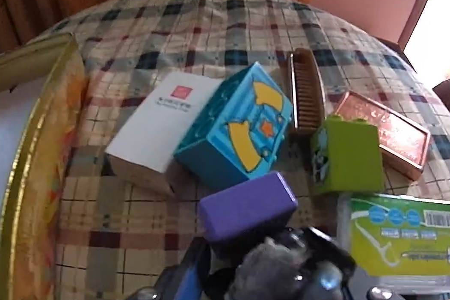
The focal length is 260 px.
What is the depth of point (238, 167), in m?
0.115
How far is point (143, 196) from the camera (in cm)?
13.9
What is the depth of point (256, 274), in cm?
8.4
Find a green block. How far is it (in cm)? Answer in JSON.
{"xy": [345, 148], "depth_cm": 12.8}
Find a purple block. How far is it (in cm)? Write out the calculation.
Location: (260, 202)
Endpoints: (201, 219), (293, 194)
Span in the image = sqrt((293 - 201)**2 + (219 - 194)**2) = 95 px
True span ~ 3.8 cm
Depth = focal length * true span / span in the image = 260 * 3.8 / 95 = 10.4 cm
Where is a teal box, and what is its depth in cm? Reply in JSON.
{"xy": [231, 144], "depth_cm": 11.5}
